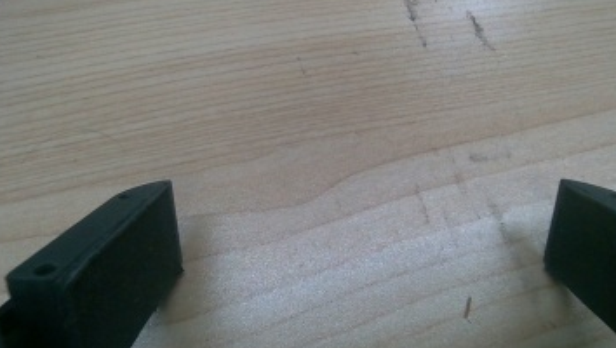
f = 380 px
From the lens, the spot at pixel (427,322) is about 0.09m away.
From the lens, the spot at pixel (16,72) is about 0.13m away.
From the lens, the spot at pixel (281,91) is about 0.12m away.
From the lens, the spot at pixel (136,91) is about 0.13m away.
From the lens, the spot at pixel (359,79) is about 0.12m away.
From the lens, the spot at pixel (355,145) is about 0.11m away.
